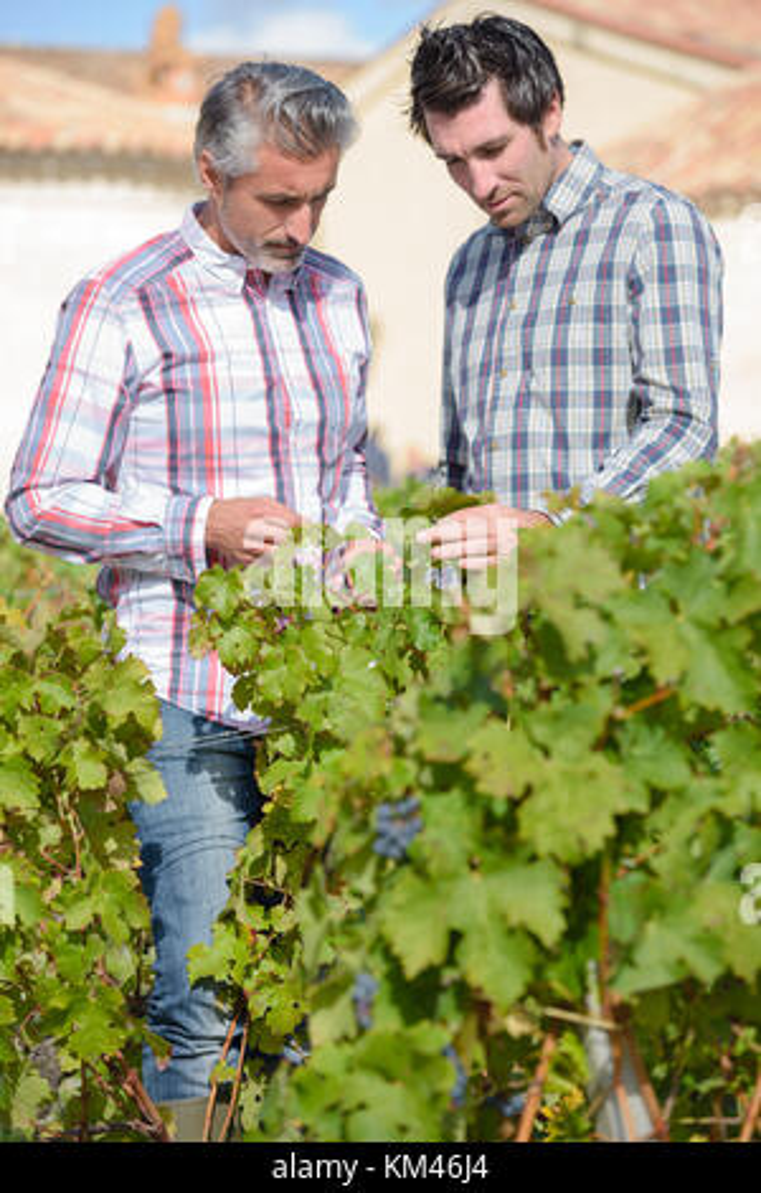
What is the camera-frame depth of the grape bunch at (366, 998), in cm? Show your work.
Opposite edges: (368, 974), (359, 1028)
Real span parallel to the image plane ≈ 5.6 cm
Span in pixels = sqrt((368 - 359)^2 + (1028 - 974)^2) = 55 px
Focal length ≈ 5840 px
Depth = focal length * real span / span in pixels = 5840 * 5.6 / 55 = 594.6 cm
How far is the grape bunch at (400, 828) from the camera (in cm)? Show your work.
Opposite edges: (398, 801), (397, 859)
Real span parallel to the image plane ≈ 6.1 cm
Span in pixels = sqrt((398 - 397)^2 + (859 - 801)^2) = 58 px
Depth = focal length * real span / span in pixels = 5840 * 6.1 / 58 = 614.2 cm
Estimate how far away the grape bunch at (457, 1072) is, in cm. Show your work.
Opposite edges: (453, 1048), (460, 1107)
Real span parallel to the image plane ≈ 6.2 cm
Span in pixels = sqrt((460 - 453)^2 + (1107 - 1048)^2) = 59 px
Depth = focal length * real span / span in pixels = 5840 * 6.2 / 59 = 613.7 cm
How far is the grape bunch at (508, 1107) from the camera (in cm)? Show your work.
Opposite edges: (487, 1103), (524, 1103)
Real span parallel to the image plane ≈ 4.0 cm
Span in pixels = 524 - 487 = 37 px
Depth = focal length * real span / span in pixels = 5840 * 4.0 / 37 = 631.4 cm
